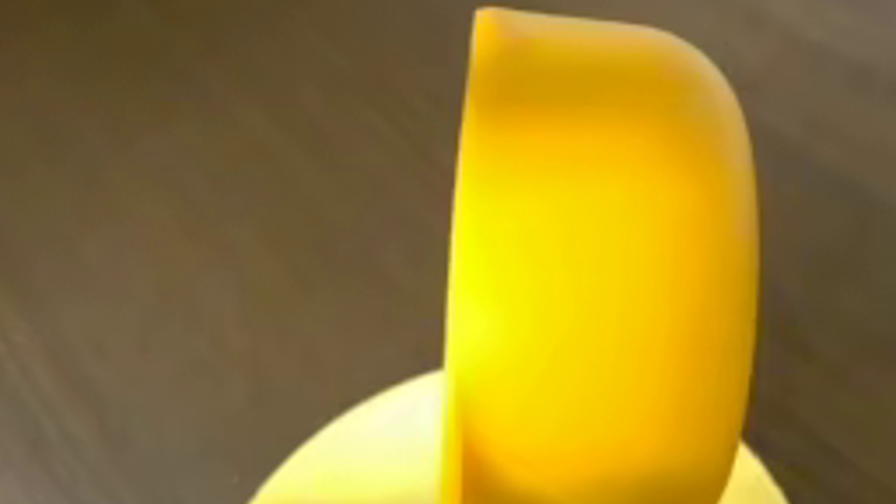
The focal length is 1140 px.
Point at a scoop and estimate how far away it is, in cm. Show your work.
Pixel: (603, 313)
Opposite edges: (446, 327), (753, 345)
Apparent size = sqrt((753 - 446)^2 + (345 - 327)^2) = 308 px
Actual size ≈ 2.8 cm
Distance = focal length * actual size / apparent size = 1140 * 2.8 / 308 = 10.4 cm
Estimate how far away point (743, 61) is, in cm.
41.9
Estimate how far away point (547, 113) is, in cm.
10.2
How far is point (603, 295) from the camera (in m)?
0.098
